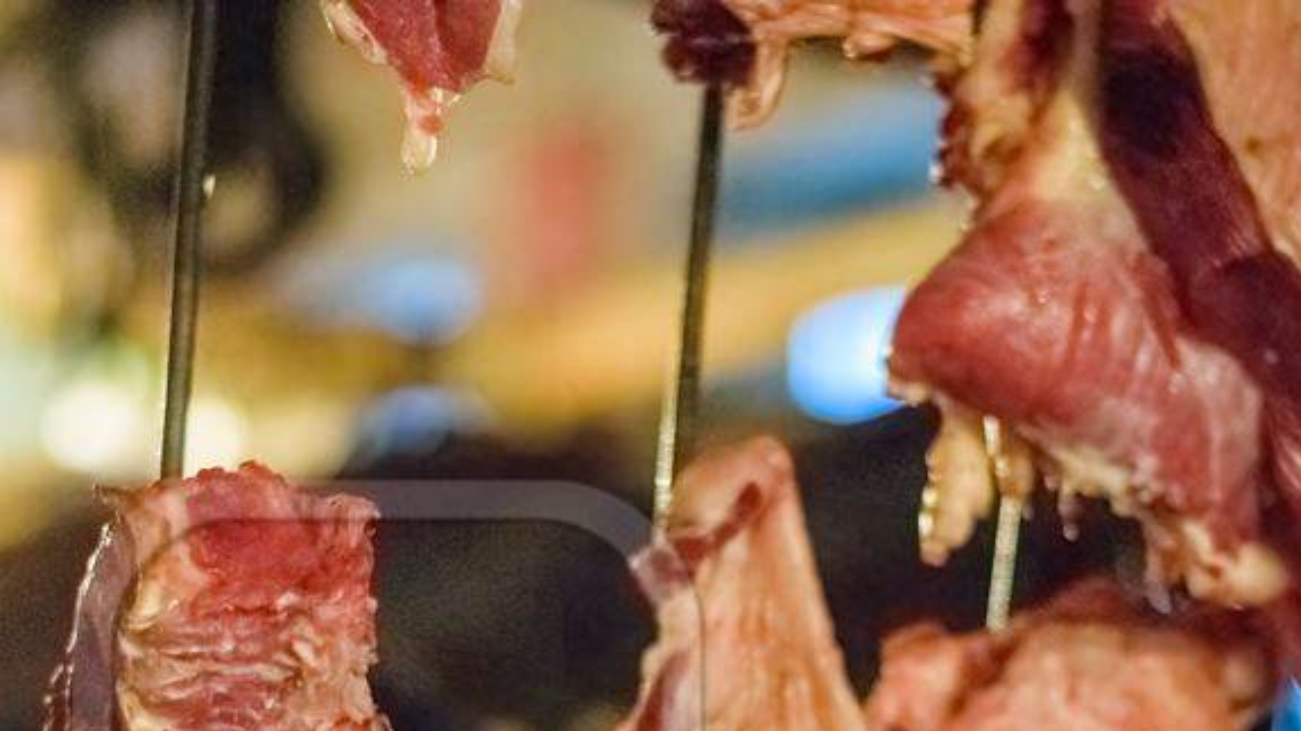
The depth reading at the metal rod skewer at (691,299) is 116.8 centimetres.
